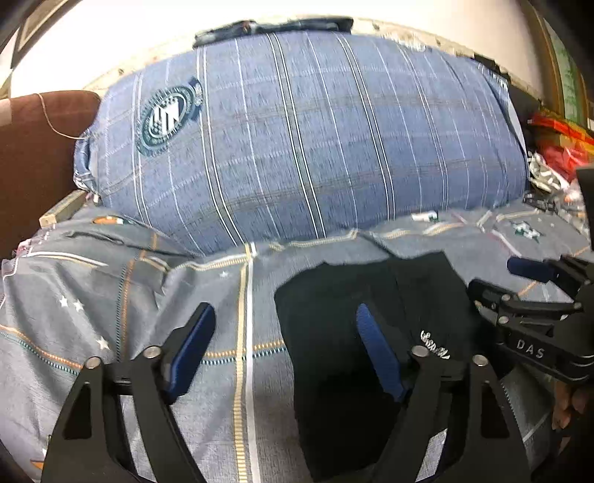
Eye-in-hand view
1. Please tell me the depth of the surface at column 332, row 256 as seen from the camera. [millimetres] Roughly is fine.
~335 mm
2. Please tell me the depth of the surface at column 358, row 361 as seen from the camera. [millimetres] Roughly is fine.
~130 mm
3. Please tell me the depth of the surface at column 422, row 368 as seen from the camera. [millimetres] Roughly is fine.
~61 mm
